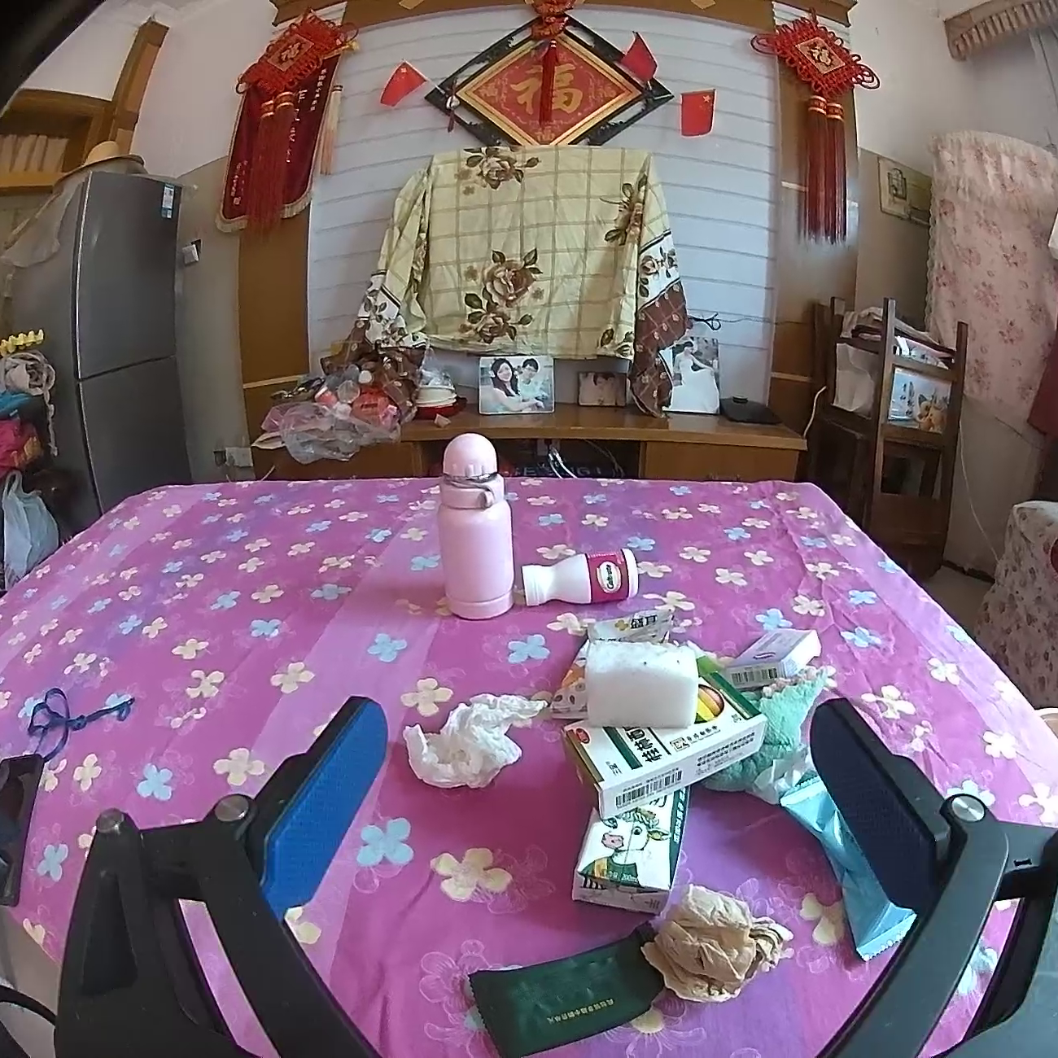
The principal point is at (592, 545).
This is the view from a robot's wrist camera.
Please state where the white tissue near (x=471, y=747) is relative to the camera as three numbers (x, y, z) in cm, using axes x right, y down, z forward. Answer: [-7.6, 11.6, 28.6]
Relative to the camera, what is the 3D location of the white sponge? Give three values in cm along the axes x right, y down, z forward. Answer: [2.2, 6.4, 24.8]
